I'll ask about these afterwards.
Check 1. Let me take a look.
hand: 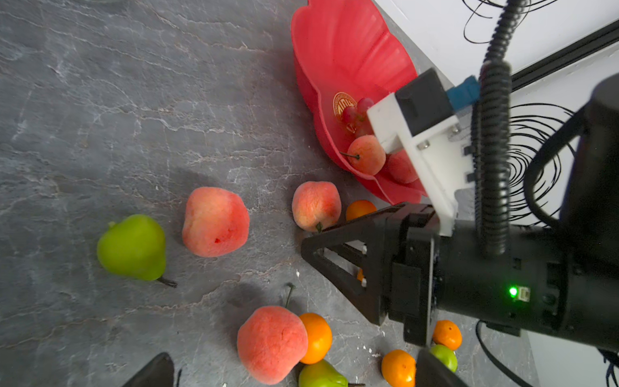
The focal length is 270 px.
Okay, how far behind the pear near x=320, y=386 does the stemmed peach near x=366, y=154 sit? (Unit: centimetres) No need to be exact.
11

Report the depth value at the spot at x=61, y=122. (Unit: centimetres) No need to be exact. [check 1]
15

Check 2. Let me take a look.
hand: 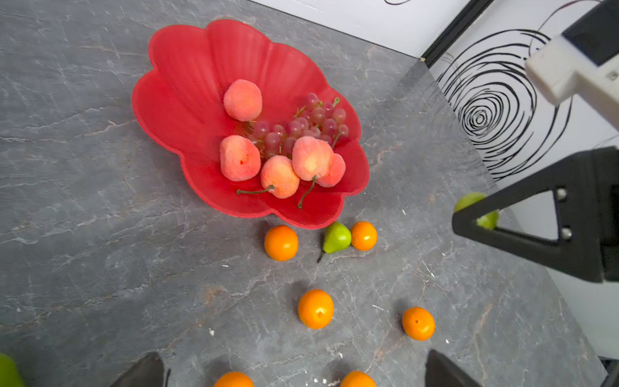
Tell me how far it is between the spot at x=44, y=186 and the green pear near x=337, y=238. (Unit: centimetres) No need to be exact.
26

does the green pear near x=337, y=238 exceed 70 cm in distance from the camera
no

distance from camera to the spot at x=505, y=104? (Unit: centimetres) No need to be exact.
66

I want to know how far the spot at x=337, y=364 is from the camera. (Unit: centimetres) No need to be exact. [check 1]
23

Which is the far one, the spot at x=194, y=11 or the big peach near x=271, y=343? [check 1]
spot at x=194, y=11

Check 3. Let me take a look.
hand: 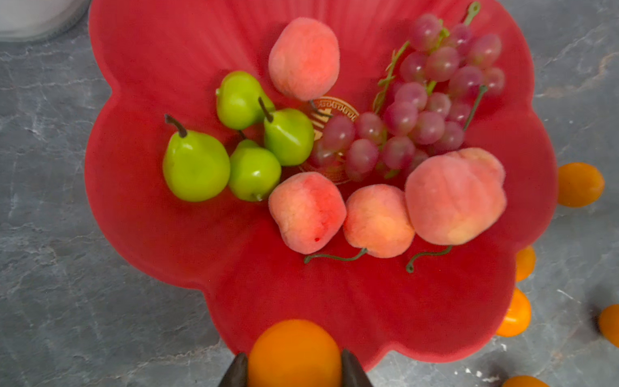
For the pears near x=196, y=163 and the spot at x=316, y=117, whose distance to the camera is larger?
spot at x=316, y=117

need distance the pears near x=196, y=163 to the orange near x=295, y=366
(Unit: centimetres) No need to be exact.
9

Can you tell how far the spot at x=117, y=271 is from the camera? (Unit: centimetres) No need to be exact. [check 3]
14

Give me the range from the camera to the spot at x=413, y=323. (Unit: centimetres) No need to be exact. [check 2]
29

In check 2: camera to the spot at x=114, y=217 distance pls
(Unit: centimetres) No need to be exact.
22

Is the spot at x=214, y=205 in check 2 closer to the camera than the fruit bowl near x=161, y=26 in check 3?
no

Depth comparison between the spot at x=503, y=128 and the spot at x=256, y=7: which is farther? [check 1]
spot at x=256, y=7

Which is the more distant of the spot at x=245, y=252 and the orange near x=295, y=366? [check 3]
spot at x=245, y=252

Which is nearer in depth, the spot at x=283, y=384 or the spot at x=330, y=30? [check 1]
spot at x=283, y=384

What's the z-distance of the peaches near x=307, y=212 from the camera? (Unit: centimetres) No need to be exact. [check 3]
14

